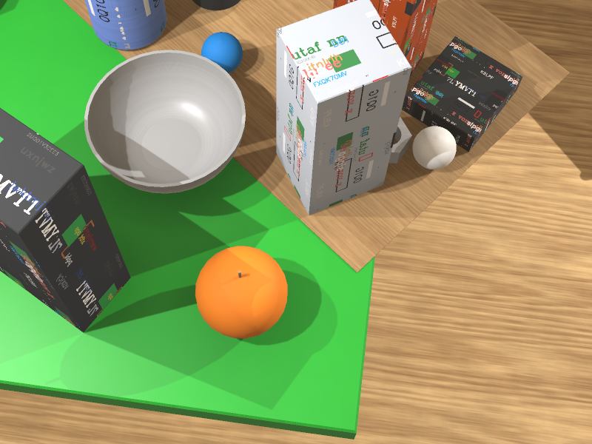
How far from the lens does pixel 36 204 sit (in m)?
0.555

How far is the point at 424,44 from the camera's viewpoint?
83.2cm

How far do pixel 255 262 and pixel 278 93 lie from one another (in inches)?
5.55

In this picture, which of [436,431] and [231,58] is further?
[436,431]

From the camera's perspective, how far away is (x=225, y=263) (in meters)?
0.689

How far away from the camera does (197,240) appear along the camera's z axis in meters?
0.770

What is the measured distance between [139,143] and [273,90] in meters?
0.139

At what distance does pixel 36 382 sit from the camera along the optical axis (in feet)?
2.338

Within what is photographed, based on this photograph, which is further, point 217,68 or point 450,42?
point 450,42

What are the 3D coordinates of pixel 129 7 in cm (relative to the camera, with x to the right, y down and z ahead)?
(-15.4, -19.8, 79.4)

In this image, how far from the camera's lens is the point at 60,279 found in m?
0.635

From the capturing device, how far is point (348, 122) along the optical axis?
0.659m

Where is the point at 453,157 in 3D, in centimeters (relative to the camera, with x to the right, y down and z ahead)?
(14.3, -5.8, 78.5)

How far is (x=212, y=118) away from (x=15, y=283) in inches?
9.12

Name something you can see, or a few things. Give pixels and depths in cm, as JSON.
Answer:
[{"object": "box", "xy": [462, 92], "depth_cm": 81.1}]

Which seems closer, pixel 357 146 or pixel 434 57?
pixel 357 146

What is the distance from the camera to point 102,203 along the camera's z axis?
0.784m

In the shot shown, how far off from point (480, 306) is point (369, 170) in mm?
876
